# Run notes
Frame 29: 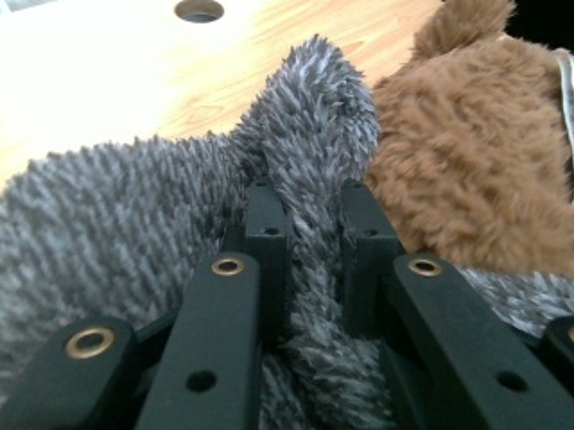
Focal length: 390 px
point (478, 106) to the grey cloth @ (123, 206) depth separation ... 4.7 centimetres
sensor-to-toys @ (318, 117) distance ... 11.1 centimetres
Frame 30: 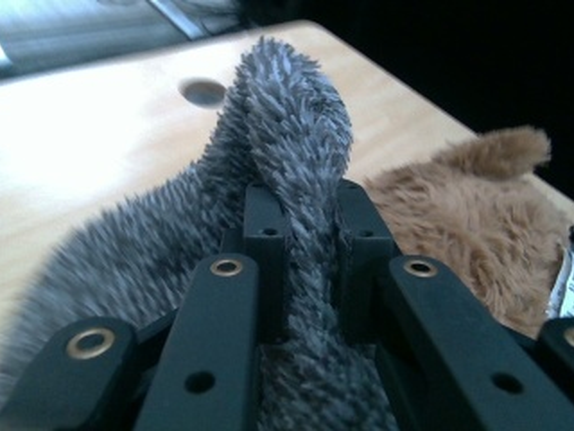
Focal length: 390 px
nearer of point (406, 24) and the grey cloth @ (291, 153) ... the grey cloth @ (291, 153)
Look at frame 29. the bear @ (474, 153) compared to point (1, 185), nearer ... the bear @ (474, 153)
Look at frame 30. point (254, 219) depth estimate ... 9.0 centimetres
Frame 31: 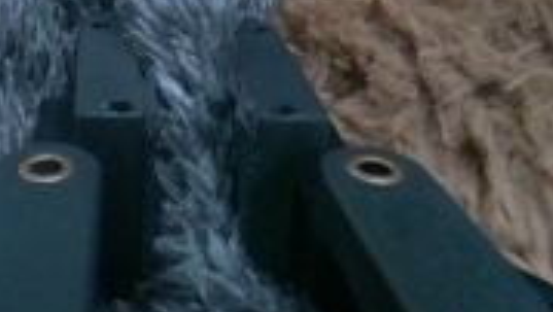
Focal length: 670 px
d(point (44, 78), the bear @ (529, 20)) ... 9.7 centimetres
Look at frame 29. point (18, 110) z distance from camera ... 28.0 centimetres
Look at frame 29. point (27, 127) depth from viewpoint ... 27.1 centimetres
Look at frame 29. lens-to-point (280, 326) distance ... 8.7 centimetres
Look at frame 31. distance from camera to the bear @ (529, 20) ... 14.6 centimetres
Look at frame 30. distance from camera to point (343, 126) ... 11.4 centimetres
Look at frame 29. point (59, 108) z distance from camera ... 28.6 centimetres
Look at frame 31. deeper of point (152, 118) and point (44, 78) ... point (44, 78)
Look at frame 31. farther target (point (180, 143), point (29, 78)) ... point (29, 78)
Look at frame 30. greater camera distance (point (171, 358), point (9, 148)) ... point (9, 148)
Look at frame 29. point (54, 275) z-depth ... 9.2 centimetres
